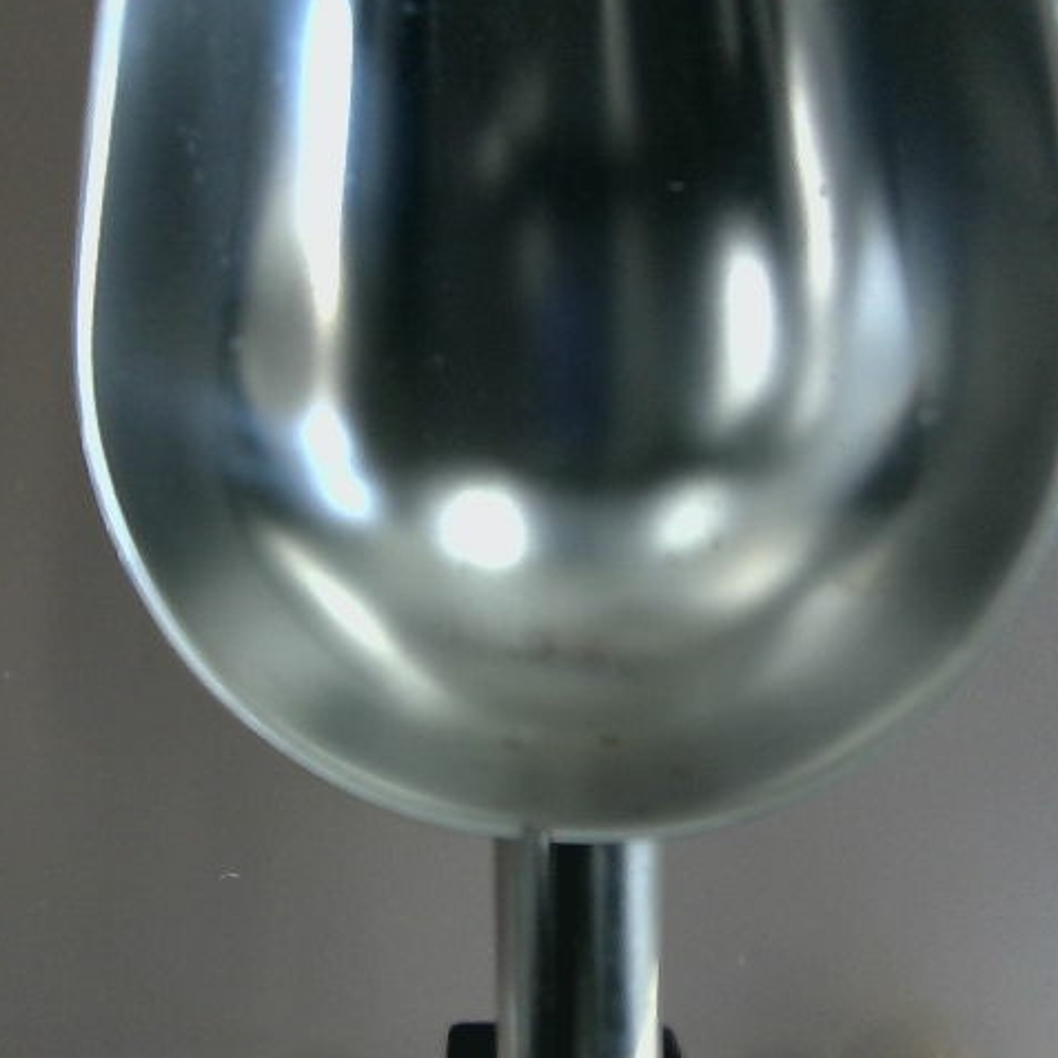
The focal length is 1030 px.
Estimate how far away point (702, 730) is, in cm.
10.3
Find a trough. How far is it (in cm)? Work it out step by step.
Position in the image: (584, 395)
Edge pixels: (107, 525), (1050, 525)
Size in the image = 1050 - 107 = 943 px
Actual size ~ 10.5 cm
Distance = focal length * actual size / size in the image = 1030 * 10.5 / 943 = 11.5 cm
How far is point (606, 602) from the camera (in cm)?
10.6
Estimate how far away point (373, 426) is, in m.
0.11
